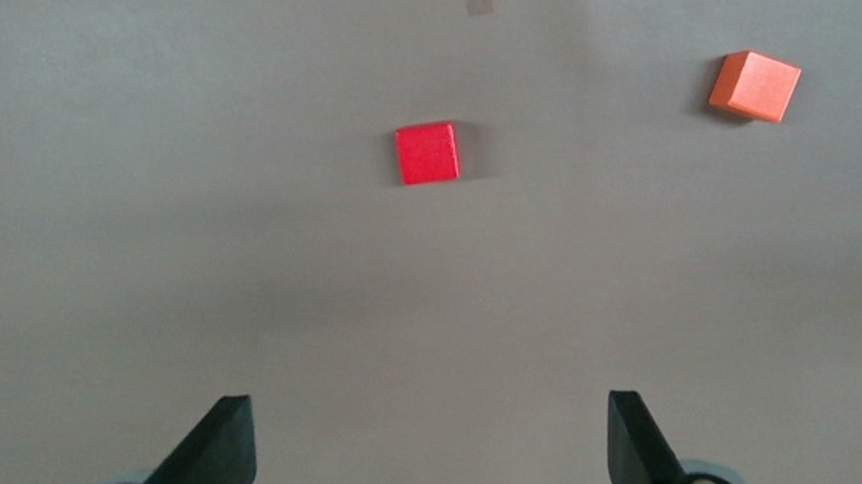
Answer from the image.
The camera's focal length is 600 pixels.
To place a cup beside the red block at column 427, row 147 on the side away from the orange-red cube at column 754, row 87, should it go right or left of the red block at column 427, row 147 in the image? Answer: left
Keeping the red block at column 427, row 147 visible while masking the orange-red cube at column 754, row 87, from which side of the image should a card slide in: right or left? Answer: right
